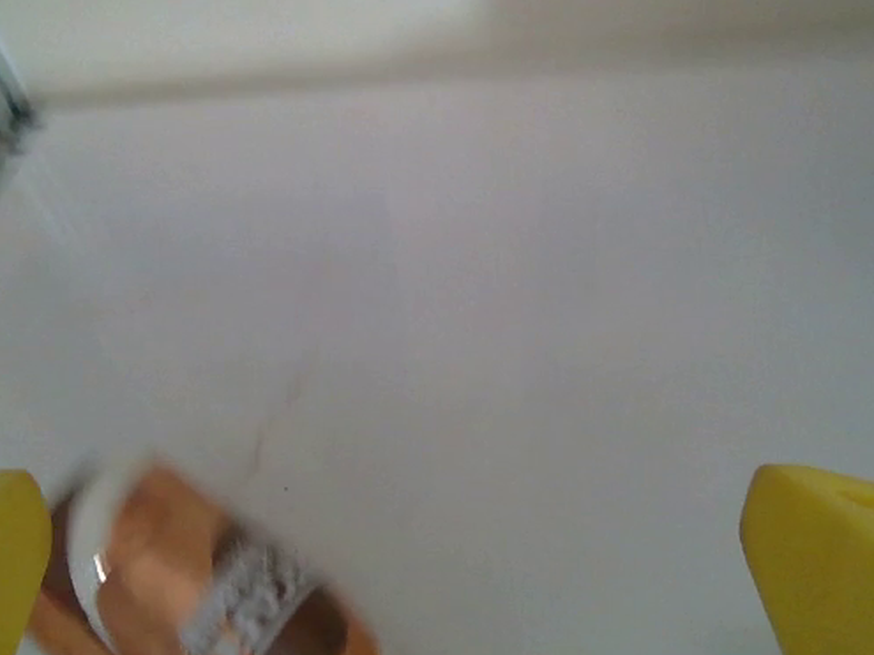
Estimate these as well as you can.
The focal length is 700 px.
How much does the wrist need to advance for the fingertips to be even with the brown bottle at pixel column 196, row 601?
Approx. 4.9 centimeters.
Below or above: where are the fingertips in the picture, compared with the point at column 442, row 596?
Above.
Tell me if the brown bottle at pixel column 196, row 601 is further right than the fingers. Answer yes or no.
No
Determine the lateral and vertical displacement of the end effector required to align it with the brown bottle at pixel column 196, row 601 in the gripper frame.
Left by 4.9 centimeters; down by 8.5 centimeters.
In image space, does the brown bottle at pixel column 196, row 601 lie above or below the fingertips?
Below.
